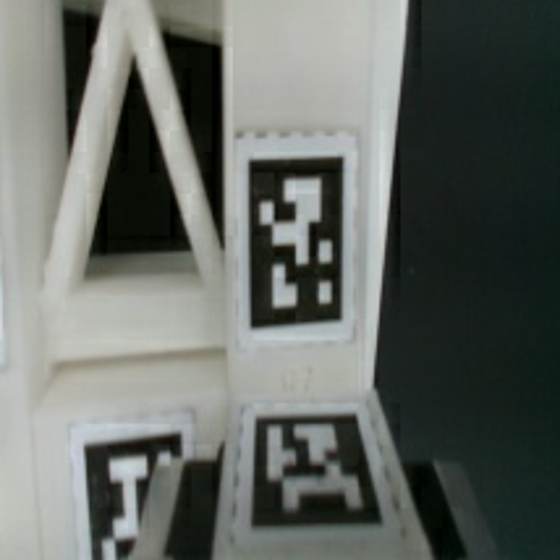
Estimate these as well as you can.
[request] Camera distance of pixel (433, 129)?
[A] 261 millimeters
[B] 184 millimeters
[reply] B
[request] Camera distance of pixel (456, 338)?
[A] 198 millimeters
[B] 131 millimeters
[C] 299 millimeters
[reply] A
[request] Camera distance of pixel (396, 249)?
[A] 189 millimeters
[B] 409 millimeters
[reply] A
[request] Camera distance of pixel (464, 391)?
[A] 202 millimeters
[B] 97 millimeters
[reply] A
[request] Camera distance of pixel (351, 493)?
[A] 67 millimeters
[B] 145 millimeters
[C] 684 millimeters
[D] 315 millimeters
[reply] A
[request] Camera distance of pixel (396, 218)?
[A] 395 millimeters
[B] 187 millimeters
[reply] B
